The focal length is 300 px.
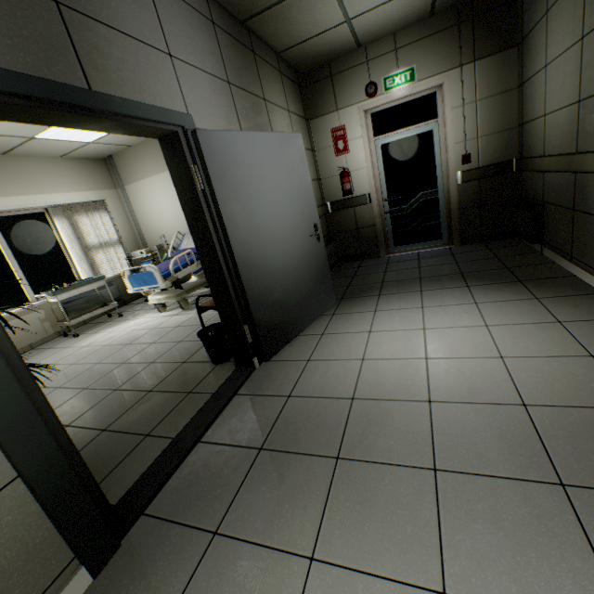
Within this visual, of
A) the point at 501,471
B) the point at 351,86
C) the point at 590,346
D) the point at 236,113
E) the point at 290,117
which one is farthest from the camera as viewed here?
the point at 351,86

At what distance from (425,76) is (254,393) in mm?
5060

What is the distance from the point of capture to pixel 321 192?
5426 mm

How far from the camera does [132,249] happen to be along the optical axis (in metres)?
7.39

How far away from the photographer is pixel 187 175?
2.29m

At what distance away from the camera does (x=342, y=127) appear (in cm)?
504

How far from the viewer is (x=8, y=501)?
1147 millimetres

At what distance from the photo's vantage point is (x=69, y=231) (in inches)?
236

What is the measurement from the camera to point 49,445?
4.14 ft

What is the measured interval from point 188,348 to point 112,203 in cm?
535

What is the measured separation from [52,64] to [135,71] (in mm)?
559

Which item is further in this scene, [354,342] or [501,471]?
[354,342]

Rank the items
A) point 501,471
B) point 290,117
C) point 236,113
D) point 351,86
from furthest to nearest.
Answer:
point 351,86 → point 290,117 → point 236,113 → point 501,471

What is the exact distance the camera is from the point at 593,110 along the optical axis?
2518 mm

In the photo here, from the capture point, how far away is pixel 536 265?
3.53 m

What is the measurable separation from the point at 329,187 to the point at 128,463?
4.99 meters

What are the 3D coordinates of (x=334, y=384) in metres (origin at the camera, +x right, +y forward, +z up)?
(0.29, 2.31, -0.68)

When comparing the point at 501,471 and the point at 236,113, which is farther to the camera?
the point at 236,113

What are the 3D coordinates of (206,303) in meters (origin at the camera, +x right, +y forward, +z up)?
(-1.12, 3.69, -0.09)

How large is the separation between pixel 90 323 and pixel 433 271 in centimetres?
657

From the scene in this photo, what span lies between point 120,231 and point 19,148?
92.0 inches

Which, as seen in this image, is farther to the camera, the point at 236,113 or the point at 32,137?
the point at 32,137

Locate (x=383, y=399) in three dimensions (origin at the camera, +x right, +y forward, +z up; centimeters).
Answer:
(59, 203, -70)
